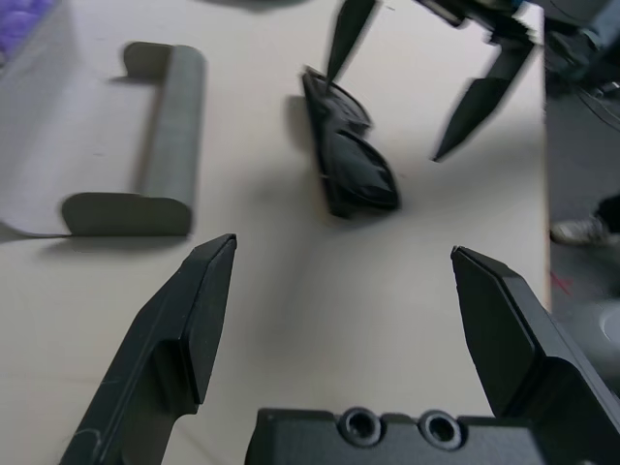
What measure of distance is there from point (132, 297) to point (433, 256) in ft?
0.53

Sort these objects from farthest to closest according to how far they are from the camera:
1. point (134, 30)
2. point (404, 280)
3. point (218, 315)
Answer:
point (134, 30)
point (404, 280)
point (218, 315)

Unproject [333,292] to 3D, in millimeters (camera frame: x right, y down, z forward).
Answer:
(12, 29, 193)

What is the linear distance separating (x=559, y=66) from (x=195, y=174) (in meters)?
2.52

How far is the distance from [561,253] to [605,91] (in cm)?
124.9

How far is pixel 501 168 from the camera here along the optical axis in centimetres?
29.5

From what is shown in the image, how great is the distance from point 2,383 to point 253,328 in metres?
0.10

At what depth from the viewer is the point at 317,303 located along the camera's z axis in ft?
0.61

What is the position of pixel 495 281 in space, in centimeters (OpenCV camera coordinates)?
(4.8, 1.2, 9.8)

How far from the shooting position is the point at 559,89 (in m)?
2.19

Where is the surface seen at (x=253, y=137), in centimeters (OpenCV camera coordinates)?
(-3.9, -6.9, 26.7)

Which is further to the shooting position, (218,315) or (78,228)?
(78,228)

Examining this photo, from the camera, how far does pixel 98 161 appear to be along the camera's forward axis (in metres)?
0.23

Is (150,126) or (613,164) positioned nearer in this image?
(150,126)

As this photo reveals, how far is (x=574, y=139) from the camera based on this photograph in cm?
186.6

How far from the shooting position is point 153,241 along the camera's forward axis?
196mm

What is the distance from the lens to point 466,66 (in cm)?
41.0

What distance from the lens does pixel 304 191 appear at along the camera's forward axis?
23.9 centimetres

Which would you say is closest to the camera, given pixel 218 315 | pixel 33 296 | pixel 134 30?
pixel 218 315

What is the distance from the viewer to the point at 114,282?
176 millimetres

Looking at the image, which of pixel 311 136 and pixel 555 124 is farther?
pixel 555 124

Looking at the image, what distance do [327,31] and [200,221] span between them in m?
0.30
